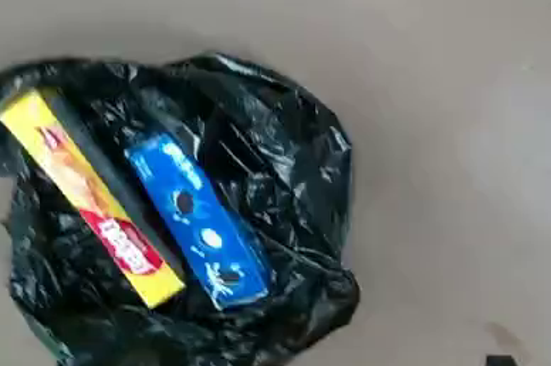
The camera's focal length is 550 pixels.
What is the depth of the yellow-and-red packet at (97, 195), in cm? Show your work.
Real size ≈ 20.0 cm
Endpoints: (19, 96), (174, 292)
Size in the image = sqrt((174 - 19)^2 + (292 - 96)^2) = 250 px
Depth = focal length * real size / size in the image = 550 * 20.0 / 250 = 44.0 cm
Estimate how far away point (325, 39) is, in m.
0.505
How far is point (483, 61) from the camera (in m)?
0.529
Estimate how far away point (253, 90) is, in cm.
44.6
